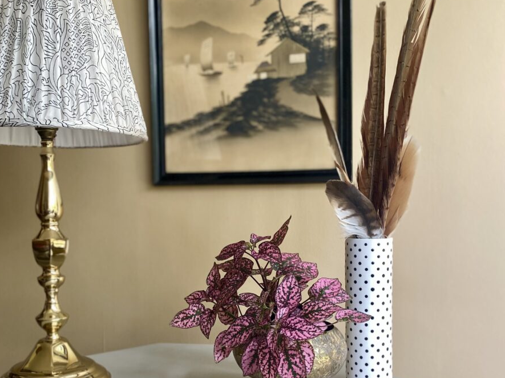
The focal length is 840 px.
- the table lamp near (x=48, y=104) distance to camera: 99 cm.
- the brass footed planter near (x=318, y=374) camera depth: 97 cm.
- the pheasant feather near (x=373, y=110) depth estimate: 106 cm.
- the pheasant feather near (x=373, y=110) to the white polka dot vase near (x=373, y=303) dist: 24 cm.
